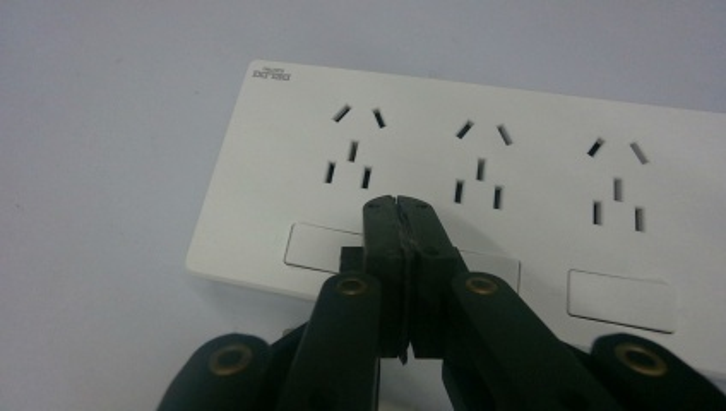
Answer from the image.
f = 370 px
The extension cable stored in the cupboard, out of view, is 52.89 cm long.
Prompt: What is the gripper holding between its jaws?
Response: Nothing that can be seen

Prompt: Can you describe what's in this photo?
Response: A white power strip with groups of slots and rectangular buttons lies on a plain, pale surface. A black gripper with brass-coloured pivots reaches in from the bottom, its jaws closed in front of the strip. The right end of the strip runs out of the frame.

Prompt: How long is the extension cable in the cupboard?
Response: 52.89 cm

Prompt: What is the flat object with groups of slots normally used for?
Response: It is used to supply electricity to several plugged-in devices at once.

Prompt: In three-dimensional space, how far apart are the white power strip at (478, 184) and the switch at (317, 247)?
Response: Around 5.7 cm.

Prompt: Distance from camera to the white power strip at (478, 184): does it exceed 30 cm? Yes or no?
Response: no

